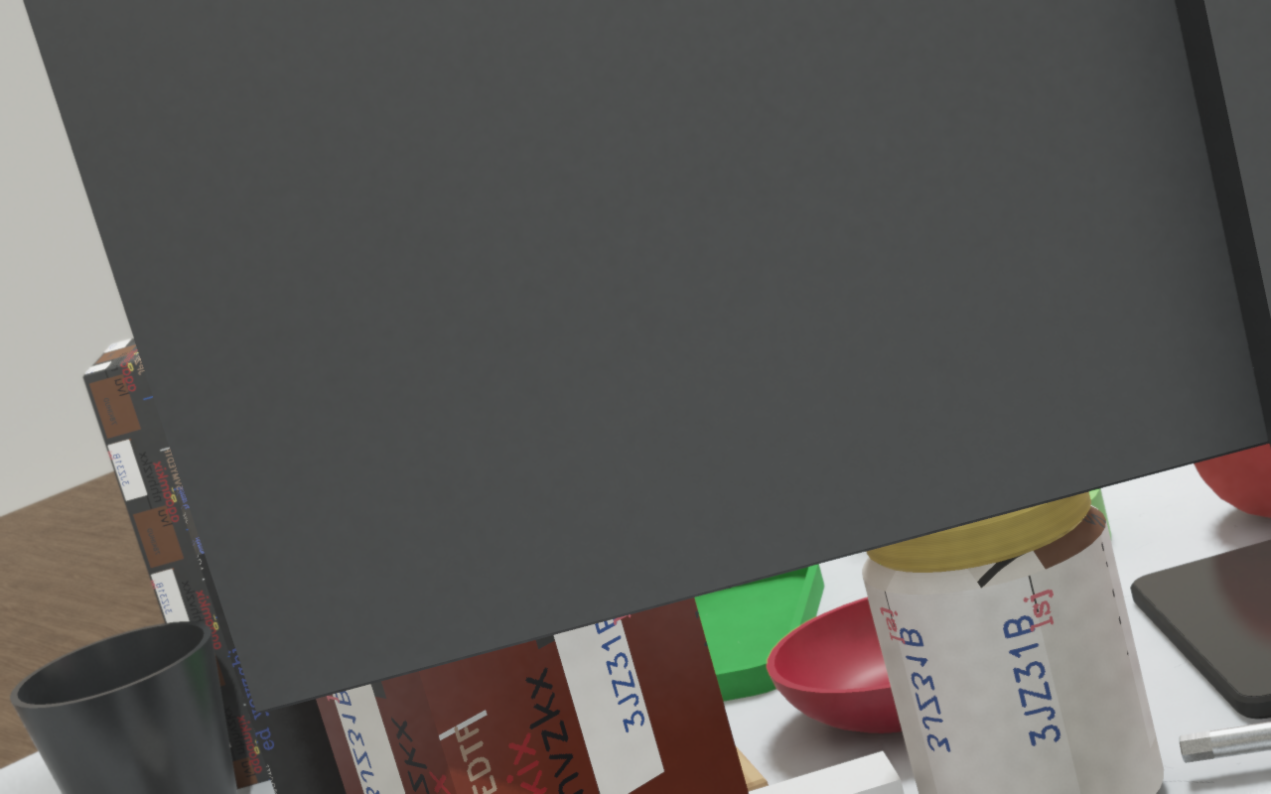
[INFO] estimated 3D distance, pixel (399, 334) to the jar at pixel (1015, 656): 23.7 cm
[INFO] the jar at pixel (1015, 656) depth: 66.5 cm
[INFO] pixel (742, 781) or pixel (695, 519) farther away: pixel (742, 781)
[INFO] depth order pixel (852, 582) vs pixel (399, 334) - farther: pixel (852, 582)
